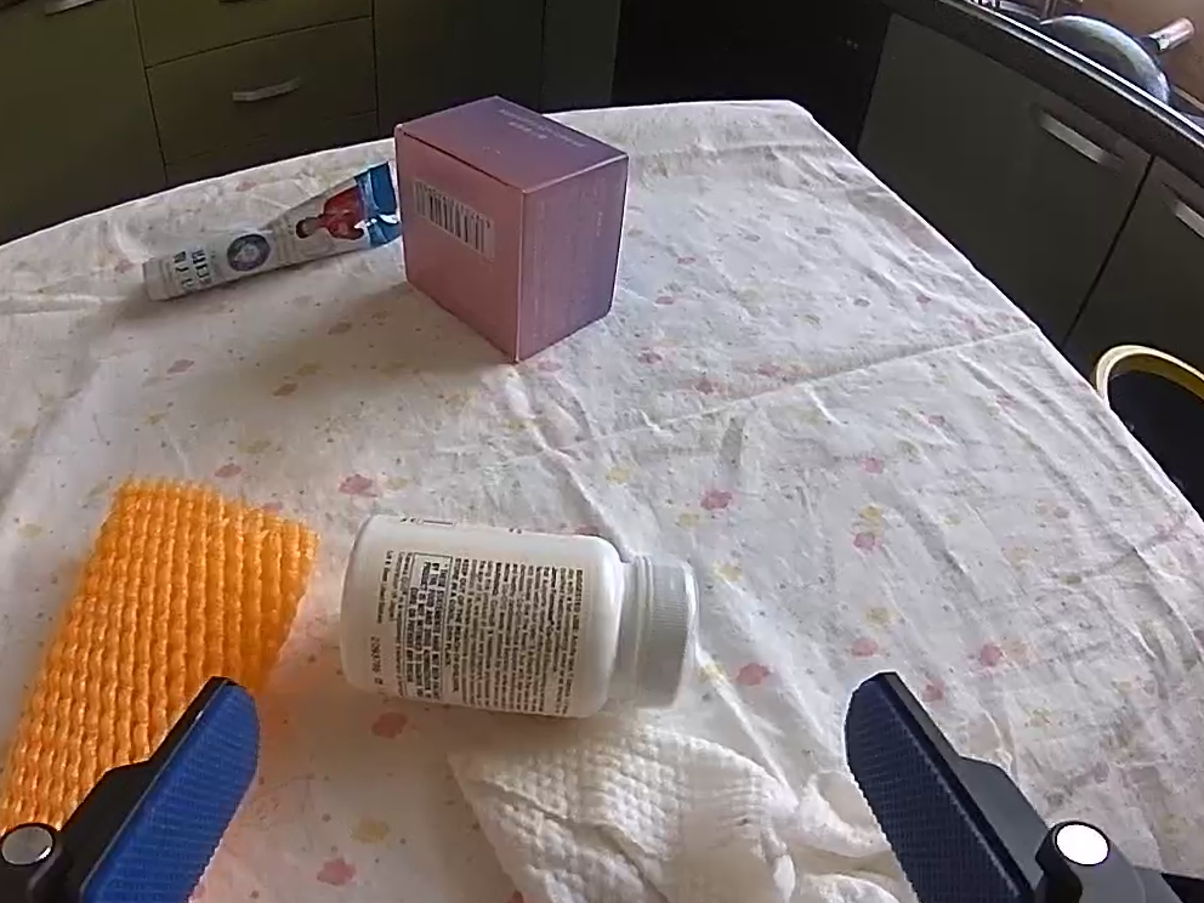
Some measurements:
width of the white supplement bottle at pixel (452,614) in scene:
4 centimeters
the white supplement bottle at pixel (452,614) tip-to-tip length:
8 centimeters
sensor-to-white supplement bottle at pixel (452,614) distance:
17 centimeters
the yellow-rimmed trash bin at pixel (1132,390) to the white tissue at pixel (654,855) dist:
53 centimeters
